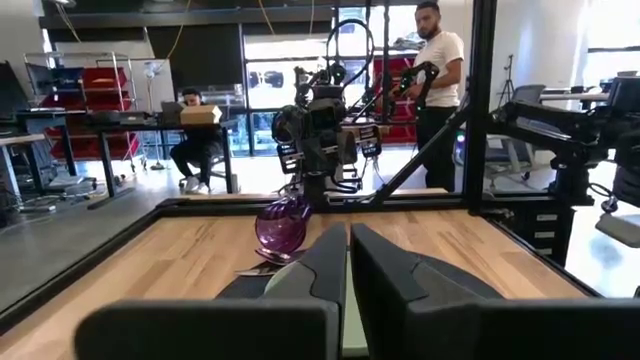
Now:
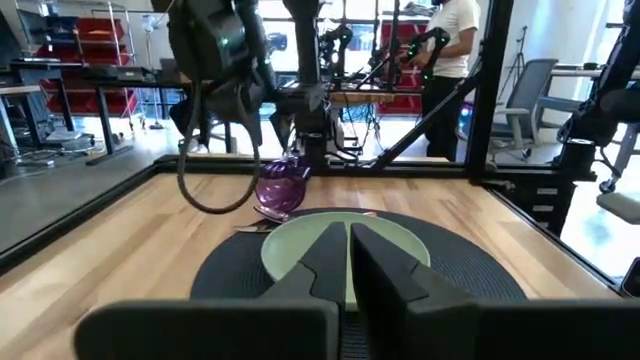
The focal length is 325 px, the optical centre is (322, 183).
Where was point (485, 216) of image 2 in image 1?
[486, 247]
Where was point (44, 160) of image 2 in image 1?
[46, 206]
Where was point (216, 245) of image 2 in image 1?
[219, 291]
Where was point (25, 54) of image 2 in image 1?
[31, 105]
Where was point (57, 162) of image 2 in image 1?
[59, 207]
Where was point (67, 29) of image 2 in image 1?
[72, 79]
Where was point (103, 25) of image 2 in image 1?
[107, 74]
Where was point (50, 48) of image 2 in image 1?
[56, 98]
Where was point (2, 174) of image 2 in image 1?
[4, 222]
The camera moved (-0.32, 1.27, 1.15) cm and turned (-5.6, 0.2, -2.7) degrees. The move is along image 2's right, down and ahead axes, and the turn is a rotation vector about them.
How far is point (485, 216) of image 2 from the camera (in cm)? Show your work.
In image 1: (486, 247)
Lens distortion: small
Corrected for the turn = (486, 247) rotated by (5.6, -0.2, 2.7) degrees = (480, 222)
Parallax in y = 222 − 216 = 6 px, too small to triangulate
Depth by eye ≈ 55.3 cm
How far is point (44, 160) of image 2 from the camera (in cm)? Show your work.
In image 1: (46, 206)
Lens distortion: small
Corrected for the turn = (46, 206) rotated by (5.6, -0.2, 2.7) degrees = (44, 161)
Parallax in y = 161 − 160 = 1 px, too small to triangulate
Depth by eye ≈ 339.0 cm
